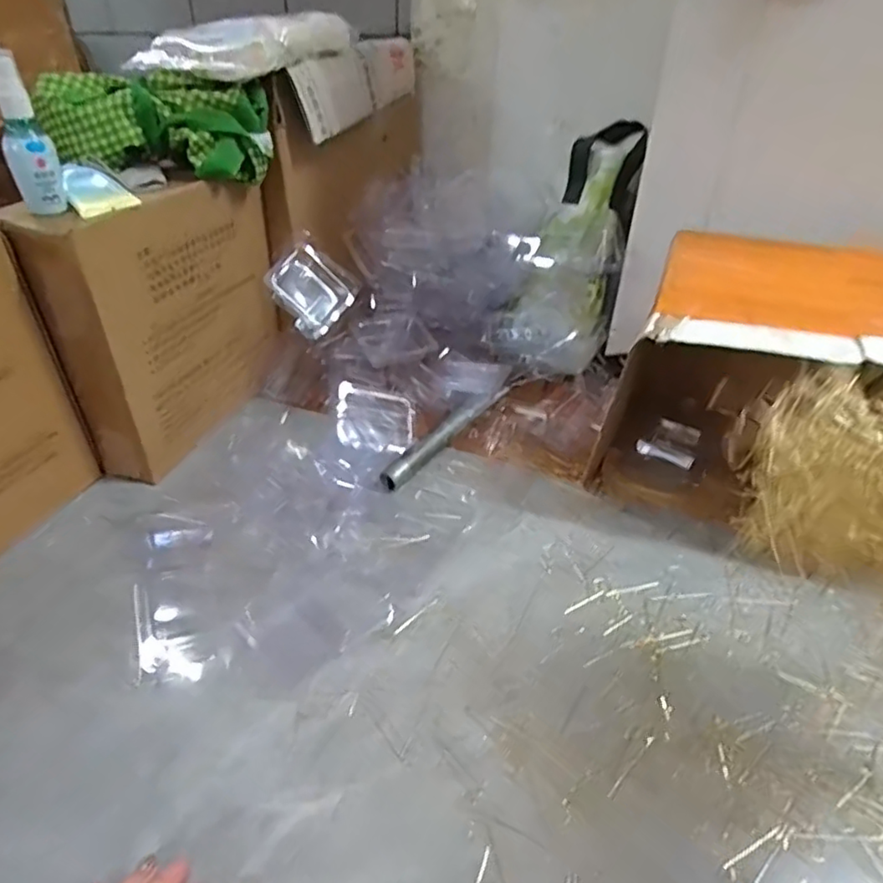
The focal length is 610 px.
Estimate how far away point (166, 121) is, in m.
0.590
